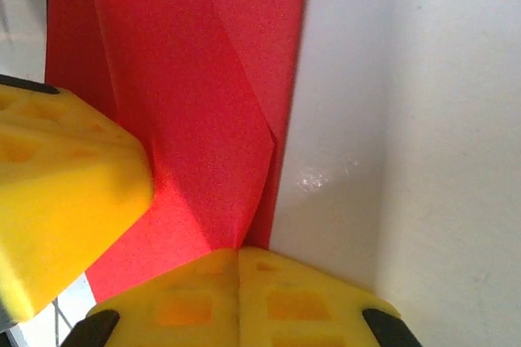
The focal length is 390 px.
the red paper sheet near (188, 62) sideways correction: 1.1 cm to the left
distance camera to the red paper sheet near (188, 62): 8.9 cm
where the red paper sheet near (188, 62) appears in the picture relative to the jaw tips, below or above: above
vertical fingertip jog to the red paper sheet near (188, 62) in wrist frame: 4.5 cm up
